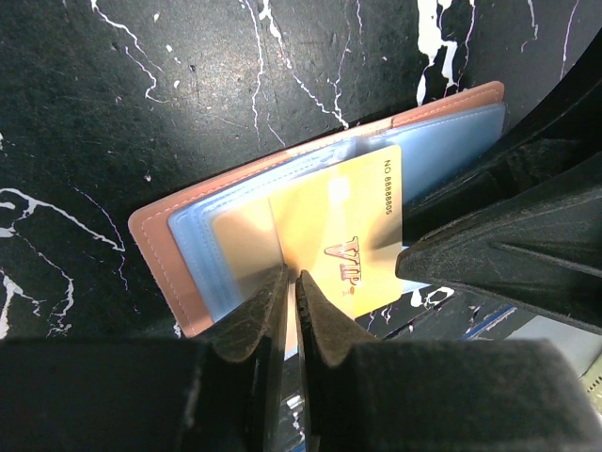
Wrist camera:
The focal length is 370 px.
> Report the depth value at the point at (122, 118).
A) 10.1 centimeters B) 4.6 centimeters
A
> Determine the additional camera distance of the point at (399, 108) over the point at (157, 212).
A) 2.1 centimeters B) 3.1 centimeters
B
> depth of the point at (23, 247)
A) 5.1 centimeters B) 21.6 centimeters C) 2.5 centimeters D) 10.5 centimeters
D
